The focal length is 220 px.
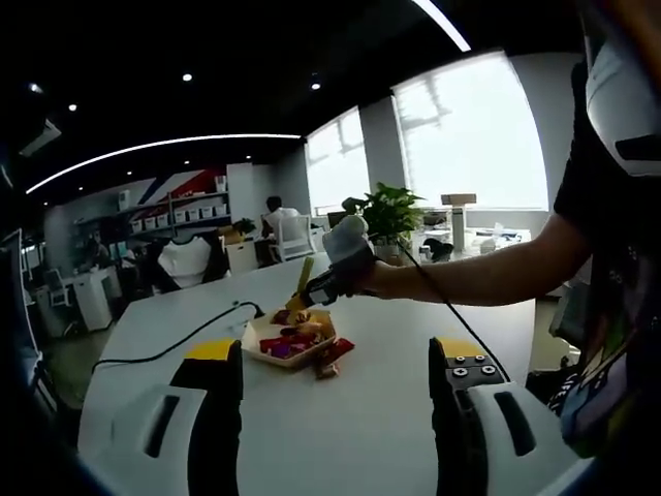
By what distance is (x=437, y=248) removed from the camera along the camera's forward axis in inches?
33.75

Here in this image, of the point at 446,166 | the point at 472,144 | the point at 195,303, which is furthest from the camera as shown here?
the point at 446,166

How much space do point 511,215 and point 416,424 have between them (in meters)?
2.244

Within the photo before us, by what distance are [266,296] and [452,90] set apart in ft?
8.681

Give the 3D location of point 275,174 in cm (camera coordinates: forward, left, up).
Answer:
(523.3, 157.3, 184.9)

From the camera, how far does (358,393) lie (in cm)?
26.6

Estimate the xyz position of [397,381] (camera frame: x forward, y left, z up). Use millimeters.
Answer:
(277, -93, -208)

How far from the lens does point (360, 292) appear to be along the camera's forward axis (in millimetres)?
350

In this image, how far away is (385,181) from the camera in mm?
2758

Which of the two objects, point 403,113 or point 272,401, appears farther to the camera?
point 403,113

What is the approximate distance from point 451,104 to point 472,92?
1.019ft

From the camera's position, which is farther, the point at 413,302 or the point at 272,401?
the point at 413,302

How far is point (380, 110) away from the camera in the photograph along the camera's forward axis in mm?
2529

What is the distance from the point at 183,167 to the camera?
390.7 centimetres

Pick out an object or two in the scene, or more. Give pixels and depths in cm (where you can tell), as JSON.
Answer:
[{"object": "container", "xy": [289, 343], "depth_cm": 38.6}, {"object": "cable", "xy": [168, 349]}]

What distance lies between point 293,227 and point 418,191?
160.5cm

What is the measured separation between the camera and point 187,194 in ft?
13.107

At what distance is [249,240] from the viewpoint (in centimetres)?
286.2
